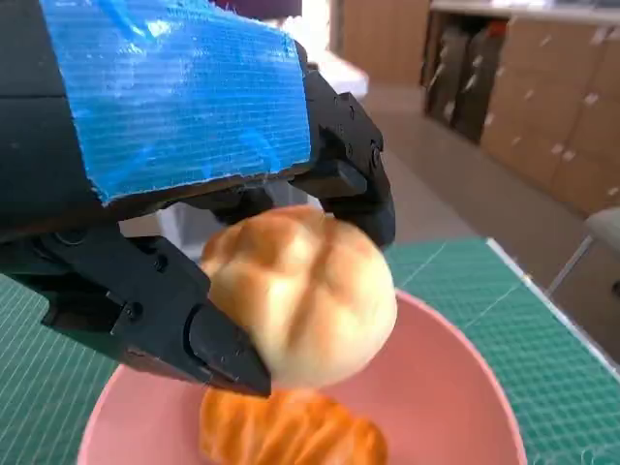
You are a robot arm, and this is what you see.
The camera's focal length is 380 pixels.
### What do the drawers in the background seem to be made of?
The drawers seem to be made of wood.

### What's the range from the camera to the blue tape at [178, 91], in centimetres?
6.1

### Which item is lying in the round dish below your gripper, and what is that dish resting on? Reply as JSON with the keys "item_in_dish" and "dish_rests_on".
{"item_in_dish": "orange ridged food-like item", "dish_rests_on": "mat with grid lines"}

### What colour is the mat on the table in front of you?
Green

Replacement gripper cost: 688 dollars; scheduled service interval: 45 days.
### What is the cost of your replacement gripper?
The replacement gripper costs 688 dollars.

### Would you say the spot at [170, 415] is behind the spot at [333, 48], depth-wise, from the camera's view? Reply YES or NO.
NO

